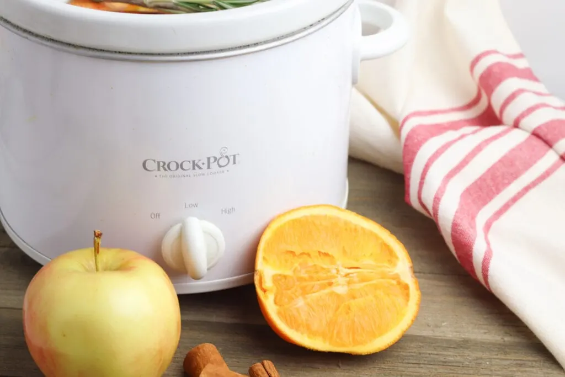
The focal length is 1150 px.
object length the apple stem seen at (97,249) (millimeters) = 20
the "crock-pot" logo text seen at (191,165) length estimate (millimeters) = 47
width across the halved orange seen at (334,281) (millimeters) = 76
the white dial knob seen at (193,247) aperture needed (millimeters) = 33
